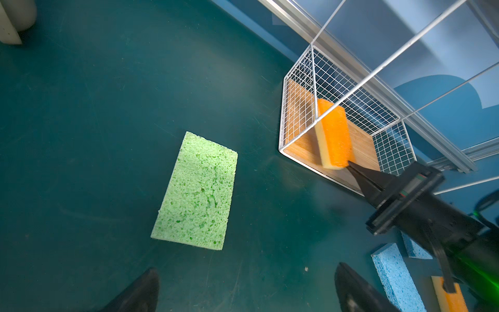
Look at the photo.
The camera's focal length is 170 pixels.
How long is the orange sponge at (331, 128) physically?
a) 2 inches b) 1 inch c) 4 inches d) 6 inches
c) 4 inches

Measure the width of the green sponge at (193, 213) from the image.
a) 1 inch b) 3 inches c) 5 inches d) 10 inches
b) 3 inches

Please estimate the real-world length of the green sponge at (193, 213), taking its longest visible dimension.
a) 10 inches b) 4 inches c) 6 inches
b) 4 inches

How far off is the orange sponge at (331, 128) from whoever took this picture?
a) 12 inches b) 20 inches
a) 12 inches

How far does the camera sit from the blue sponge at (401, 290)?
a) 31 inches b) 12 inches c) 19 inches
b) 12 inches

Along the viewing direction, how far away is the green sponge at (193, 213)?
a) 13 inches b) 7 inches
b) 7 inches

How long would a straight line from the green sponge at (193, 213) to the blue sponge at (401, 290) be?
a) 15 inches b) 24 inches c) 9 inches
a) 15 inches

